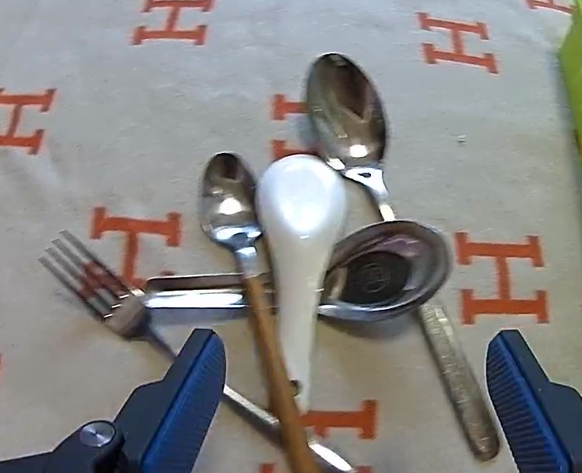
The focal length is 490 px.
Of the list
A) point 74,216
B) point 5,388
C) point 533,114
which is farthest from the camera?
point 533,114

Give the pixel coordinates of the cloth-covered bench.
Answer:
[162, 90]

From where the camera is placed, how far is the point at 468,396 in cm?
19.9

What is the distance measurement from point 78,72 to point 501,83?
25.3 cm

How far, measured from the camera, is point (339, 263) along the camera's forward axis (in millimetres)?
211

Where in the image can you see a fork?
(115, 297)

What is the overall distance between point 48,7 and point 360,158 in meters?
0.242

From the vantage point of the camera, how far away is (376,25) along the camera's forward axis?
0.277m

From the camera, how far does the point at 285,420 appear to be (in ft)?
0.621

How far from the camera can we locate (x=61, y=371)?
0.660ft

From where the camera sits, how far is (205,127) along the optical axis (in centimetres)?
24.8

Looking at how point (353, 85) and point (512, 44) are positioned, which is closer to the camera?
point (353, 85)

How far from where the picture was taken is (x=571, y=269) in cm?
22.2

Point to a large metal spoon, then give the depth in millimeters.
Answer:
[353,130], 230 millimeters

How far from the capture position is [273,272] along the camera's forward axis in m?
0.210

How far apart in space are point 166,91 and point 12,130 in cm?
9.6

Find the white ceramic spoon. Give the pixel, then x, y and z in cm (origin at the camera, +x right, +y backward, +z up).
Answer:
(302,225), at (0.5, -20.9, 0.5)

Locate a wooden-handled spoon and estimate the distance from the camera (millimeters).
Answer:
(246,281), 206 millimeters

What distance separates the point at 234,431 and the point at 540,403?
14.1 centimetres

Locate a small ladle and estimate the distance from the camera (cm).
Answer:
[389, 269], 20.1 cm

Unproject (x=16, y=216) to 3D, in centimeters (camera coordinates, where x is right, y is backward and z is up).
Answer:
(-14.4, -22.8, 0.9)

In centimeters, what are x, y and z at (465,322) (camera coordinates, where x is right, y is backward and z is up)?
(7.9, -21.3, -4.0)

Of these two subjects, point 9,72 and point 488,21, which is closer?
point 9,72
